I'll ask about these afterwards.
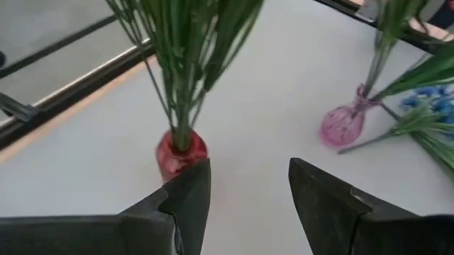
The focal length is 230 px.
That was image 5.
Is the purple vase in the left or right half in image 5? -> right
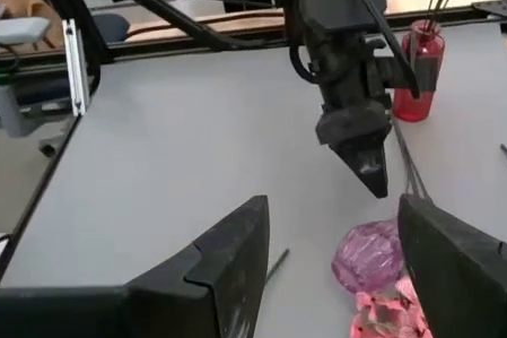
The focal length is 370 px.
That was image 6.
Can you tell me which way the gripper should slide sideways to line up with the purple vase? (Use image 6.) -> right
